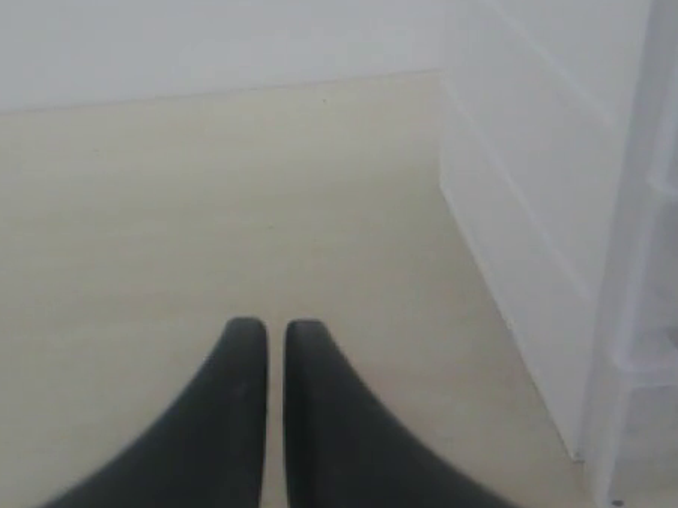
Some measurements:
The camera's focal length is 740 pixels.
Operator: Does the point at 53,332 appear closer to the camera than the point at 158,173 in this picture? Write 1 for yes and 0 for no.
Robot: 1
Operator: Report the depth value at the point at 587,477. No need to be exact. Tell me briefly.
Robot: The point at 587,477 appears at a camera distance of 266mm.
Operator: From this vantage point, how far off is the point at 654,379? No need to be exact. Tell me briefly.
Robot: The depth of the point at 654,379 is 228mm.
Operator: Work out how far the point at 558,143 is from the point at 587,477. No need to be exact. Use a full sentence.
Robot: The direct distance between the point at 558,143 and the point at 587,477 works out to 115mm.
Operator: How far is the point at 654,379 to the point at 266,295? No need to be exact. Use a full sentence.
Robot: The 3D distance between the point at 654,379 and the point at 266,295 comes to 167mm.
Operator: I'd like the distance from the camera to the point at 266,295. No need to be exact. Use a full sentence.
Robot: The camera sees the point at 266,295 at a depth of 338mm.
